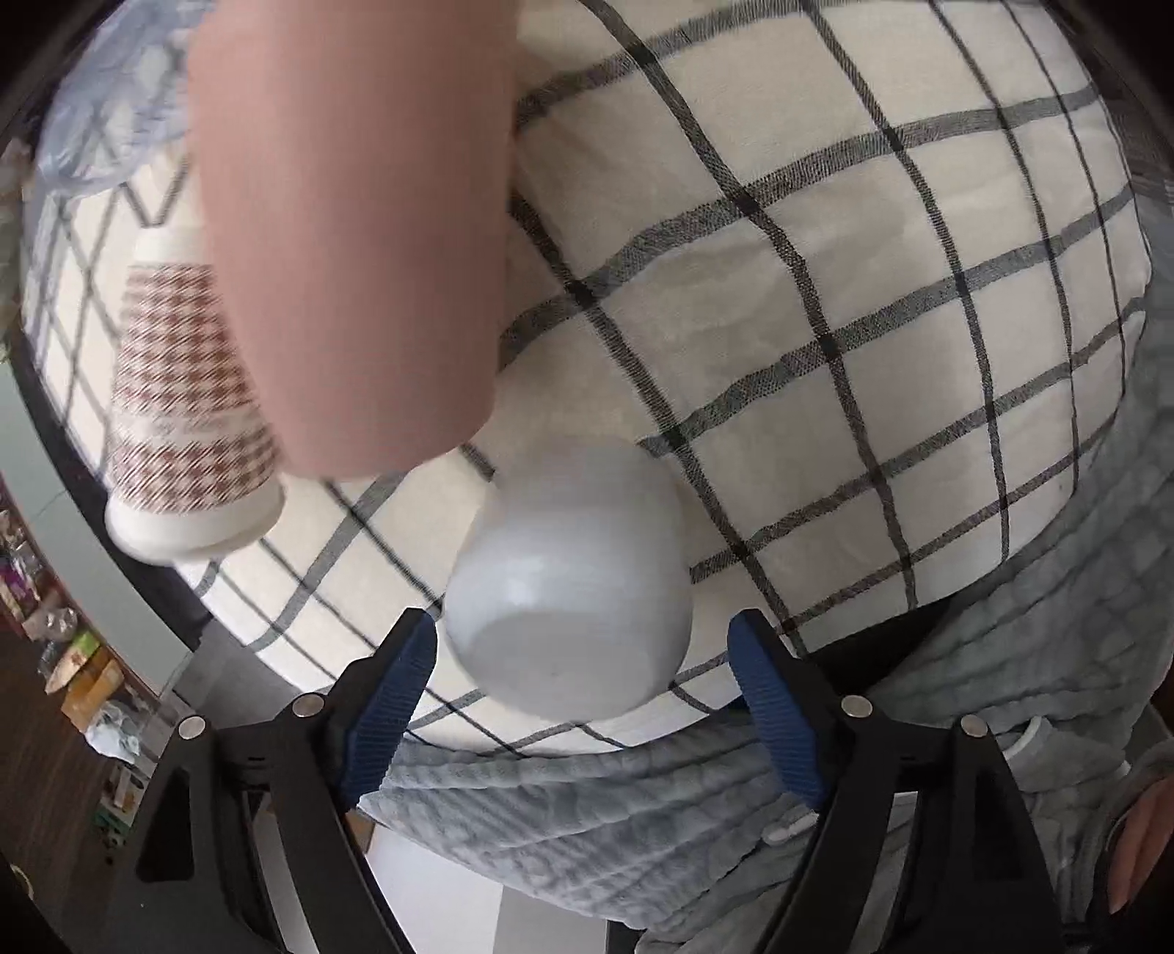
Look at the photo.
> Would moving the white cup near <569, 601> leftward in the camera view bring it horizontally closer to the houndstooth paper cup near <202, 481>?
yes
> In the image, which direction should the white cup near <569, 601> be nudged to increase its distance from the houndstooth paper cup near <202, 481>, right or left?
right
